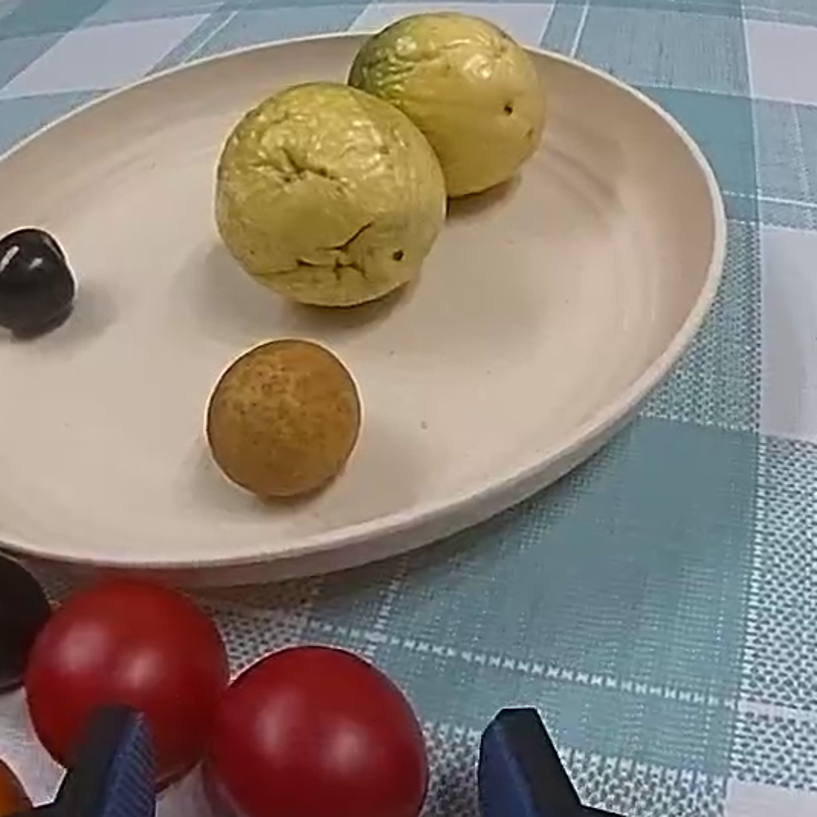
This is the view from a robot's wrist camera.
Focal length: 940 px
Question: Trimming one side off the image so that the brown longan at (283, 417) is cut out, which side goes, the left or right?
Answer: Left

Question: If this image loads line by line from the top down, which of the brown longan at (283, 417) or the dark plum at (23, 277) appears on screen first?
Answer: The dark plum

Question: Suppose a sound pulse were emitted from the camera. Which would it hit later, the dark plum at (23, 277) or the red tomato at (321, 752)?
Answer: The dark plum

Question: Which way must the camera pan, left or right, for the brown longan at (283, 417) to leave the frame without ever passing the middle?
Answer: Right

Question: If this photo were rotated 180 degrees, which side of the dark plum at (23, 277) would the red tomato at (321, 752) be on: right or left?
Answer: Left

Question: Sweeping the red tomato at (321, 752) away from the dark plum at (23, 277) means moving it which way in the image, right or left?
Answer: Right

